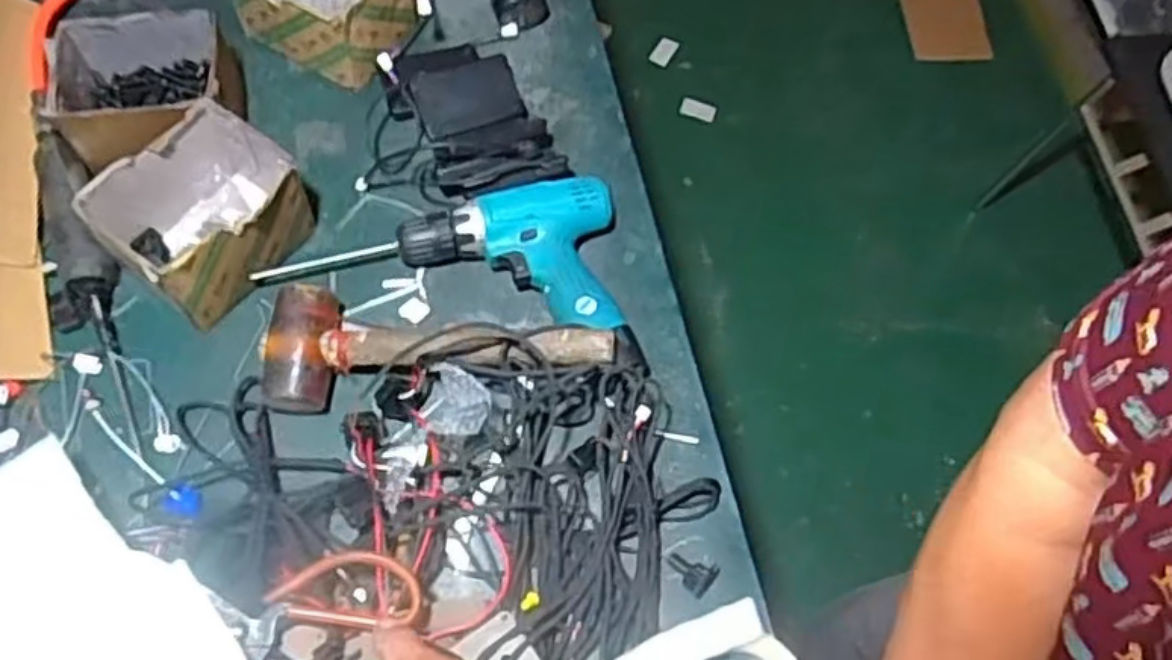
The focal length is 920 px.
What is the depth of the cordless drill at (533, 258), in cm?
79.3
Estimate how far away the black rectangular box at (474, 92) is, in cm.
86.6
